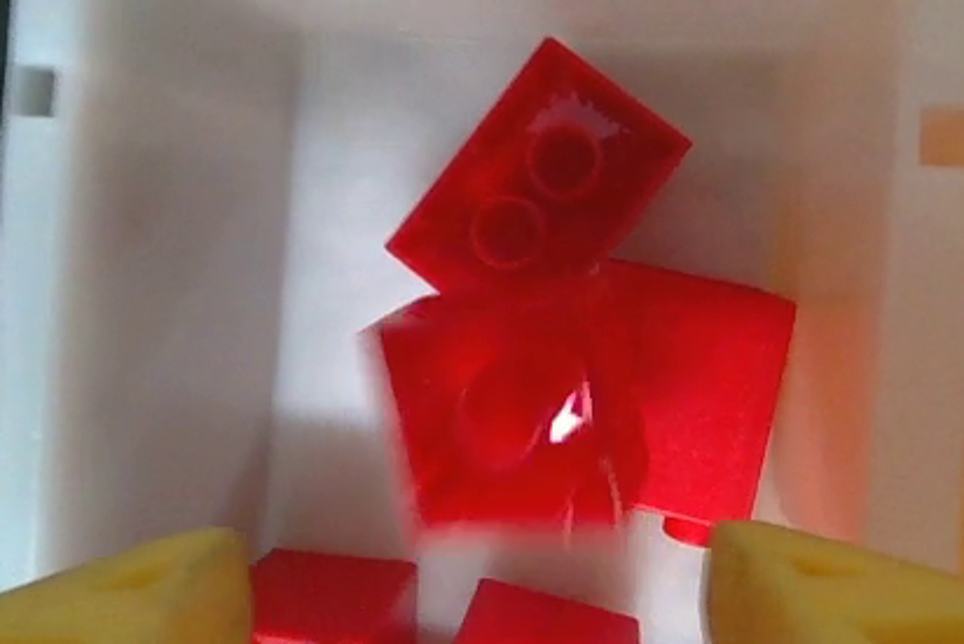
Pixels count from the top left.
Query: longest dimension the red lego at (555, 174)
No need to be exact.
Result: It comes to about 42 millimetres.
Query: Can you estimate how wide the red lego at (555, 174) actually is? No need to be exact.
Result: Approximately 29 millimetres.
